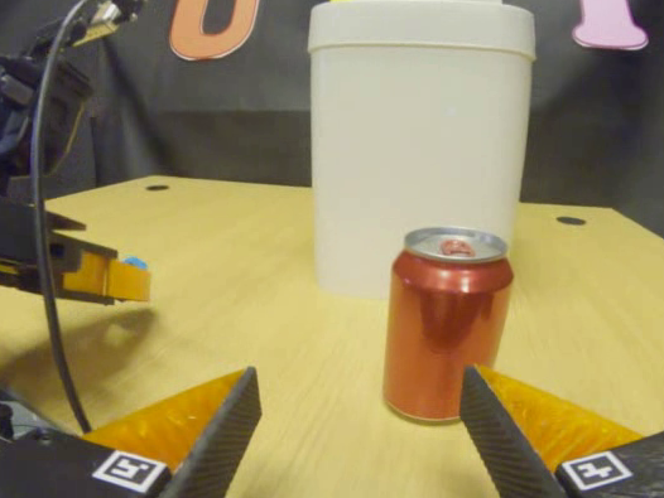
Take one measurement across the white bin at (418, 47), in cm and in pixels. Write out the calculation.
Real size ≈ 18.1 cm
Edge pixels: (312, 112), (527, 112)
Size in the image = 527 − 312 = 215 px
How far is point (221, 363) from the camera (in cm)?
24.6
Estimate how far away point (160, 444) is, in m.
0.082
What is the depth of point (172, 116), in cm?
94.8
